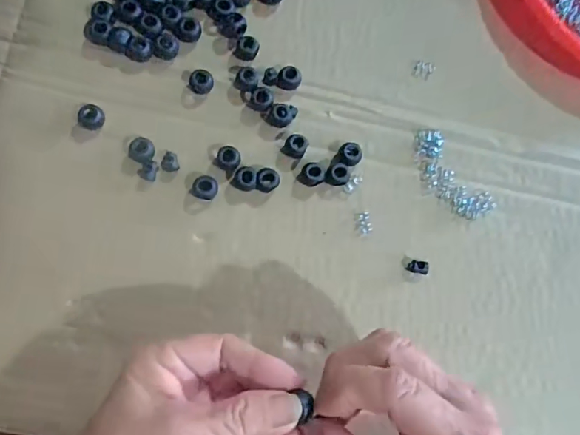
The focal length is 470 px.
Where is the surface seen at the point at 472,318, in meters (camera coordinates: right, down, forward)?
(0.120, 0.067, 0.311)

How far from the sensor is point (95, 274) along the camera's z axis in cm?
28.8

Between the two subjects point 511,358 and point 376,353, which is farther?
point 511,358

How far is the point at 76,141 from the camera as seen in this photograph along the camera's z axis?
0.30 metres

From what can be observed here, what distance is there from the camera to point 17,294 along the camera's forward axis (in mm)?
283

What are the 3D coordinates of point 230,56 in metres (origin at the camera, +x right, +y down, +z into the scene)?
(-0.040, -0.109, 0.318)

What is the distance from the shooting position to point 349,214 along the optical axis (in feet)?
1.03

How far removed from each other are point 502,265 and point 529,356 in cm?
6.2

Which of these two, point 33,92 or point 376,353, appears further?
point 33,92

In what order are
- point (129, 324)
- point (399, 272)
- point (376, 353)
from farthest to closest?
point (399, 272) > point (129, 324) > point (376, 353)

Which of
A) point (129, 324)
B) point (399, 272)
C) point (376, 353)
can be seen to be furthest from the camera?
point (399, 272)

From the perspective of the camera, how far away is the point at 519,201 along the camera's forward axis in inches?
12.95

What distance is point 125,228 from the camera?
294 millimetres

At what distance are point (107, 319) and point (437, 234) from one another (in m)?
0.22

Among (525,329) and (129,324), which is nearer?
(129,324)

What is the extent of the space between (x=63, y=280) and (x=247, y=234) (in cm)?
11.5

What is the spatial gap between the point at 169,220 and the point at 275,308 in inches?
3.43

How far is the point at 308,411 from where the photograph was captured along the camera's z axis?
220 mm

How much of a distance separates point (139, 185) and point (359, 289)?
15.6 centimetres

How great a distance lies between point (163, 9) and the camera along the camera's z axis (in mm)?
307

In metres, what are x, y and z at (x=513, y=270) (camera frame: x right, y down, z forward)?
(0.153, 0.036, 0.322)

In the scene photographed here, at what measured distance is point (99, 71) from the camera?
1.005 feet

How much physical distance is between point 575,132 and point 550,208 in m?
0.06
